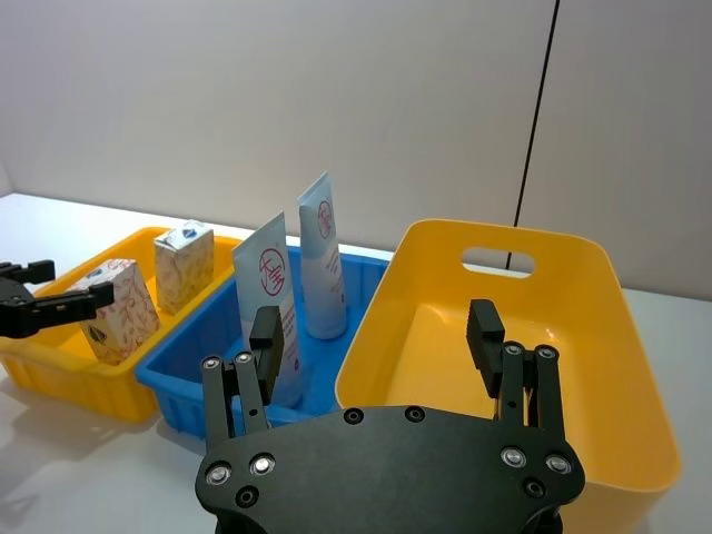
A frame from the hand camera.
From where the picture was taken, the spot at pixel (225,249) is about 514 millimeters away.
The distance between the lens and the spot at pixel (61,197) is 793 millimeters.
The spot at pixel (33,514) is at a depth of 307 millimeters.
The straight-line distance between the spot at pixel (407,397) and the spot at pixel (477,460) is 293 millimeters.
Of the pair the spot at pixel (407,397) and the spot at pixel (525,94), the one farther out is the spot at pixel (525,94).
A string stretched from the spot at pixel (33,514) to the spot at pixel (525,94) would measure 561 millimeters.
